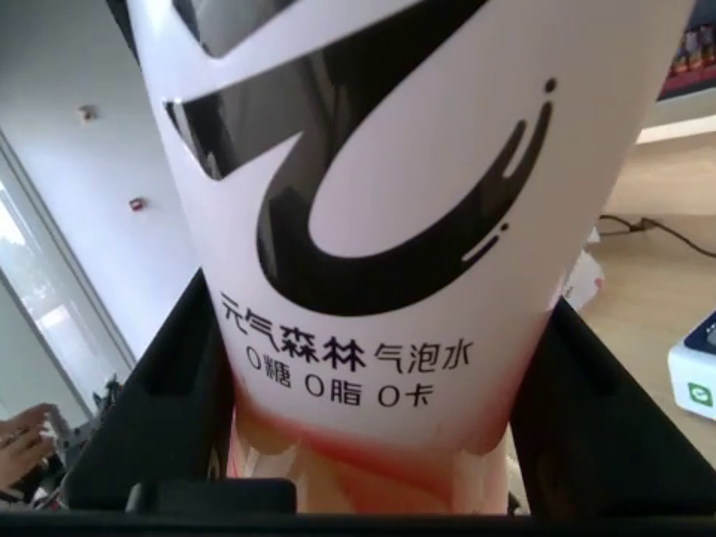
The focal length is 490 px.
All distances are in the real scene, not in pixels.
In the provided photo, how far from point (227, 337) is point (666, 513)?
2.65 inches

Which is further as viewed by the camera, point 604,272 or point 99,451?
point 604,272

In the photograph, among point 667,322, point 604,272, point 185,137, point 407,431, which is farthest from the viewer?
point 604,272

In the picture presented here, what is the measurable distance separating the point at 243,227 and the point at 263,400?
0.034 meters

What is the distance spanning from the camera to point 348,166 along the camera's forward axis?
54mm

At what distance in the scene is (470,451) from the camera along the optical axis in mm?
89

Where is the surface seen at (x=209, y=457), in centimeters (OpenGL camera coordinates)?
(-2.4, -3.0, -7.6)

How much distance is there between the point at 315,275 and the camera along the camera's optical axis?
0.205 feet

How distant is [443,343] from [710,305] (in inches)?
22.96

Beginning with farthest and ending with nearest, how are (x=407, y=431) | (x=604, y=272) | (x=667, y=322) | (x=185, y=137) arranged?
1. (x=604, y=272)
2. (x=667, y=322)
3. (x=407, y=431)
4. (x=185, y=137)

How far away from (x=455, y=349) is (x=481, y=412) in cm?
1.9

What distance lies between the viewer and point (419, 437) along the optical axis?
8.1 centimetres

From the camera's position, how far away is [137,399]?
77mm

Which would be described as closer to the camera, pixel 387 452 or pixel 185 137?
pixel 185 137

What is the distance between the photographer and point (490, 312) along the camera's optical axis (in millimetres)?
68

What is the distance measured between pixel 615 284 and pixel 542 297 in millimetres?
663

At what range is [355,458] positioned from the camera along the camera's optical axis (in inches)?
3.30

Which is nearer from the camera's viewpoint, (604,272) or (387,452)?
(387,452)

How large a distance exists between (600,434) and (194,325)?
71mm

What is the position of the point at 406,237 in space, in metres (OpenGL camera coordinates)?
(0.006, 0.004, -0.059)

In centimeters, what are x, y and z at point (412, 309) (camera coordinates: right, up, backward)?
(0.7, -0.5, -6.5)

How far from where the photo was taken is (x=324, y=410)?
0.254 feet

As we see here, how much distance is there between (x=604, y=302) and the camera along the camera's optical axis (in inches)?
24.94
